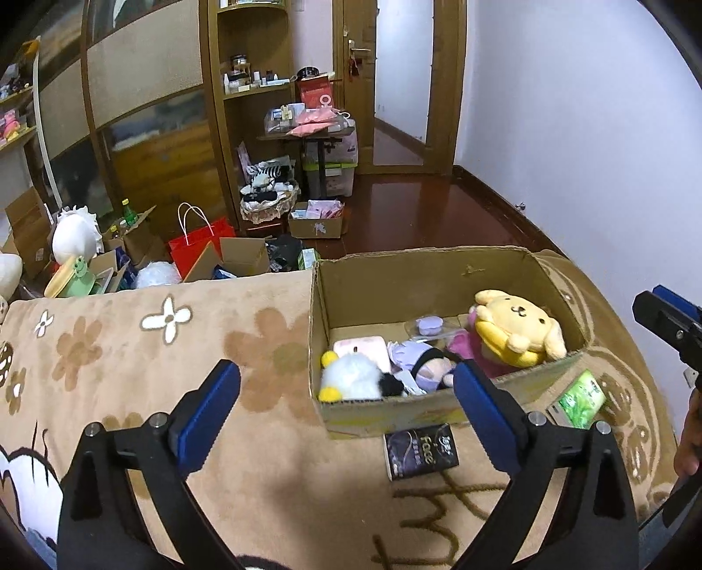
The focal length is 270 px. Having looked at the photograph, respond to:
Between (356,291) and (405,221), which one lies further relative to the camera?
(405,221)

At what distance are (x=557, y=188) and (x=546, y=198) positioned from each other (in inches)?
4.22

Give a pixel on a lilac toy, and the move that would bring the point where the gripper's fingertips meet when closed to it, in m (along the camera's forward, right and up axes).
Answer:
(429,326), offset (0.154, 0.091, -0.008)

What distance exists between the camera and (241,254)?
808 mm

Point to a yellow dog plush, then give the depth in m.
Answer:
(517,325), 0.199 m

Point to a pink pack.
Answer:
(361,348)

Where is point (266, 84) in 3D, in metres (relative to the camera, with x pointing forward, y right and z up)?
(0.950, -0.366, 0.930)

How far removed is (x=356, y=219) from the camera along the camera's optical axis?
1.41 metres

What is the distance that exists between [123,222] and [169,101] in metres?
0.62

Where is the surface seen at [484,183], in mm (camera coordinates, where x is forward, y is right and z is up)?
(1631, 966, 726)

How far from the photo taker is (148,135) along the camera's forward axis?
3.014 ft

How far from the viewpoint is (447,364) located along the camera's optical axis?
23.5cm

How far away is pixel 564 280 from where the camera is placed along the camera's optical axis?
390mm

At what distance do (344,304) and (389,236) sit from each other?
105.9cm

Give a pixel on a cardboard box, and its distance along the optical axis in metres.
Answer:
[421,276], 0.282 metres

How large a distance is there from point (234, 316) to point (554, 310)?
39.0 centimetres

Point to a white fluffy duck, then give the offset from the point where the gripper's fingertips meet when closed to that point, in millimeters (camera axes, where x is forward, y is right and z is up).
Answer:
[351, 381], offset (53, 3, -32)

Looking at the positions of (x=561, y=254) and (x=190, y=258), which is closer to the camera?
(x=190, y=258)

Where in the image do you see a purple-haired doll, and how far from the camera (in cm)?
[421, 359], 23.3 cm

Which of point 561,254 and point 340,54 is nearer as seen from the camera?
point 561,254

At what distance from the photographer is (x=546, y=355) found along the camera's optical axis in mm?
174

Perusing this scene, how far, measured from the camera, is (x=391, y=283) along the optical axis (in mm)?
286

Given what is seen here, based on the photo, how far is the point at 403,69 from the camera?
1.39m
